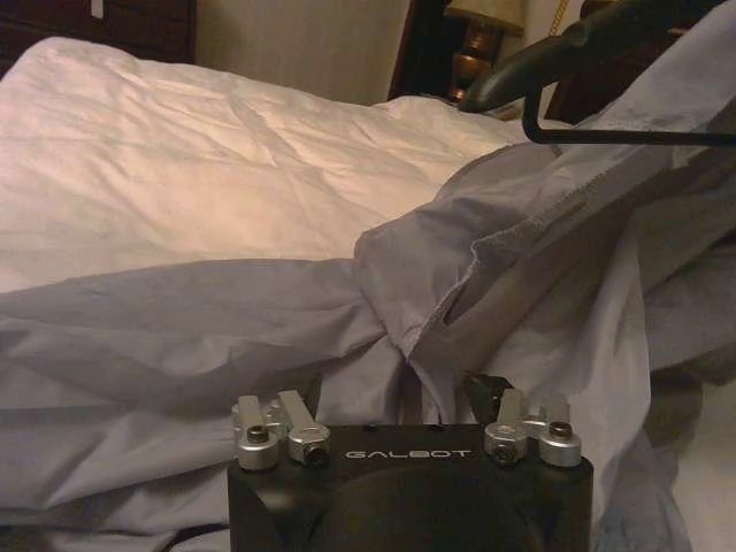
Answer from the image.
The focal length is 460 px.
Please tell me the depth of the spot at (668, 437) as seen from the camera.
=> 40.0 centimeters
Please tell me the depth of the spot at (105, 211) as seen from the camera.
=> 49.2 centimeters
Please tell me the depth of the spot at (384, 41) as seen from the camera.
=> 360.8 centimeters
